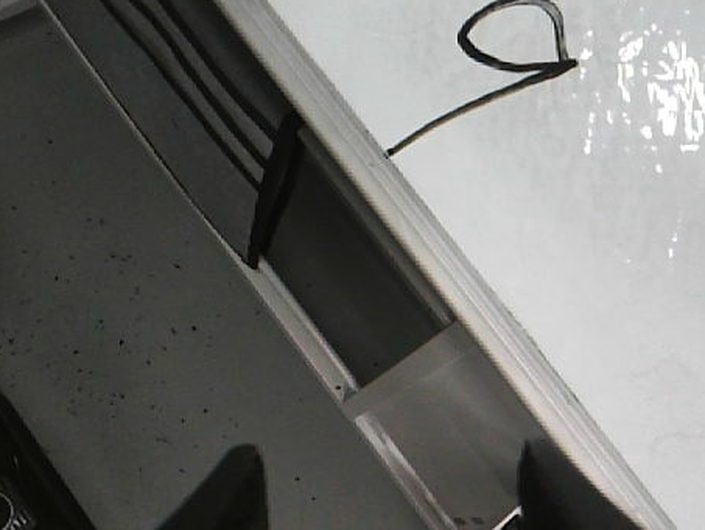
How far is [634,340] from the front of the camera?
30.1 cm

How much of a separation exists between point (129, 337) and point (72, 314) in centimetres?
8.5

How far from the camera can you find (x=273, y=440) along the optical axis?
1101 mm

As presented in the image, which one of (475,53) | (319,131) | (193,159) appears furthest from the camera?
(193,159)

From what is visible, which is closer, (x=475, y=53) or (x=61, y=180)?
(x=475, y=53)

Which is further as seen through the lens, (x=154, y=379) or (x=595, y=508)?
(x=154, y=379)

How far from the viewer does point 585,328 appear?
1.017ft

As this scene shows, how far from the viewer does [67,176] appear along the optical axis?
3.818ft

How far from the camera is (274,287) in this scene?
71.9 centimetres

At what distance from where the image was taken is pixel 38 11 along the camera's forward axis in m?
1.197

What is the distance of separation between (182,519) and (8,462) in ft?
3.075

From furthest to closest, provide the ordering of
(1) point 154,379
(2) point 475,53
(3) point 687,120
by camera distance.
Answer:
(1) point 154,379 → (2) point 475,53 → (3) point 687,120

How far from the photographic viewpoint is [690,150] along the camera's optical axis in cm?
27.6

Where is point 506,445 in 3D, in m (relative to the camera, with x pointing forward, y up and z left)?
(0.491, -0.118, -0.101)

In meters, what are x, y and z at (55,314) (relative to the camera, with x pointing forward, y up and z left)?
(1.097, -0.069, 0.414)

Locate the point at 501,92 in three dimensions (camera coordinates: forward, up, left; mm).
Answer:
(306, 69, -60)

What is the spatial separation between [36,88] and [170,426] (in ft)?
1.804

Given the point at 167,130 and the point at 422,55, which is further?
the point at 167,130

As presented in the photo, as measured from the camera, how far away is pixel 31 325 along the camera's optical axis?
1.085 meters

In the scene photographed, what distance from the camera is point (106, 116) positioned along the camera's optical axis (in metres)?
1.203

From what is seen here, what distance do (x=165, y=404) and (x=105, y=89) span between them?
495 millimetres

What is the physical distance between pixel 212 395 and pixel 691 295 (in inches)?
35.29

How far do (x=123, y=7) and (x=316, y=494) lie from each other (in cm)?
74.1
